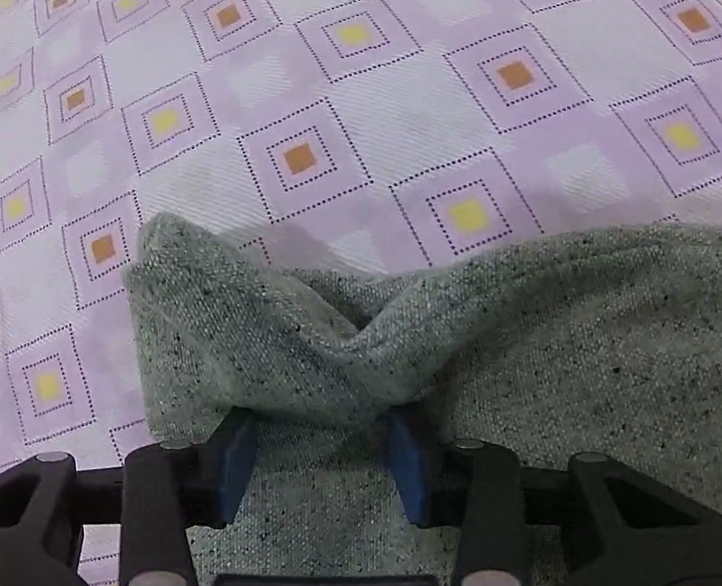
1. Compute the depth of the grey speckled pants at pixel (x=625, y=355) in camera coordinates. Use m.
roughly 0.13 meters
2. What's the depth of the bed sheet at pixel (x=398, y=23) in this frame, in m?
roughly 0.21 meters
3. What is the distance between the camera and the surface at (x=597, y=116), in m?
roughly 0.18 meters
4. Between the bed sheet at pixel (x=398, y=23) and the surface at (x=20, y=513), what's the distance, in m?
roughly 0.20 meters
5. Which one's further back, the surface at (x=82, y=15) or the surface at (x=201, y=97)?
the surface at (x=82, y=15)
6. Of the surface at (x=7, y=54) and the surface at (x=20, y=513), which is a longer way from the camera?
the surface at (x=7, y=54)
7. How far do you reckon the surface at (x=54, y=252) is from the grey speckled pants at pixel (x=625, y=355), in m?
roughly 0.21 meters
